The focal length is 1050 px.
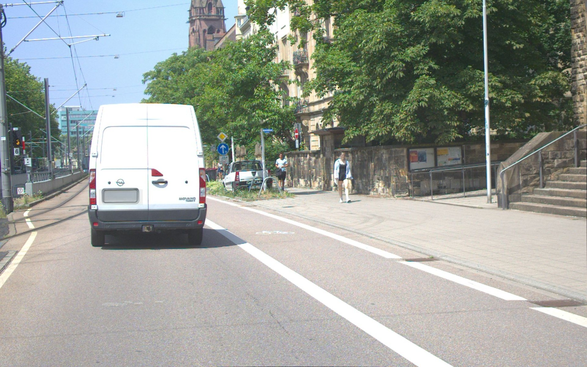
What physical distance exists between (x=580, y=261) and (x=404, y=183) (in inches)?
802

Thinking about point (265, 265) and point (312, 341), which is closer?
point (312, 341)

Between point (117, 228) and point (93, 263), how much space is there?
281 centimetres

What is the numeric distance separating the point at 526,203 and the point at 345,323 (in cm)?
1623

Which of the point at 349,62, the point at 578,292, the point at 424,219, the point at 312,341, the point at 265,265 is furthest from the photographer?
the point at 349,62

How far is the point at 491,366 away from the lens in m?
7.74

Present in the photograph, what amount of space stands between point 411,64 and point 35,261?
63.9 feet

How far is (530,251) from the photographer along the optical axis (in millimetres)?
15626

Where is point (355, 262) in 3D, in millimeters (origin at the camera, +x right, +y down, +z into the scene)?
(923, 1179, 15073)

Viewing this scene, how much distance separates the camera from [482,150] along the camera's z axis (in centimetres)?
3473

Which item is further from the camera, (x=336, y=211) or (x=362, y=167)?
(x=362, y=167)

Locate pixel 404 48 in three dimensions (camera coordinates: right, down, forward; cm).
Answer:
(355, -411, 3296)

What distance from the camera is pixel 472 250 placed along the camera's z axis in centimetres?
1631

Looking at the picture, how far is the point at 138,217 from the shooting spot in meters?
17.4

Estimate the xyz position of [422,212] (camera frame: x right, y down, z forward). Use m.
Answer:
(3.09, 0.77, 24.74)

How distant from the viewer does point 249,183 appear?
141 feet

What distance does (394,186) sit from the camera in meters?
35.8

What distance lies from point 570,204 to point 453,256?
7996 millimetres

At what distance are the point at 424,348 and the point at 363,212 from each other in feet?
58.2

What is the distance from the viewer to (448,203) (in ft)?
91.2

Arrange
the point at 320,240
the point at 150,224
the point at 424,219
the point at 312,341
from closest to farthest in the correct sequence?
1. the point at 312,341
2. the point at 150,224
3. the point at 320,240
4. the point at 424,219

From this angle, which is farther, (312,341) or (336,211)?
(336,211)

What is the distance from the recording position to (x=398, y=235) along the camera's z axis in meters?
19.5
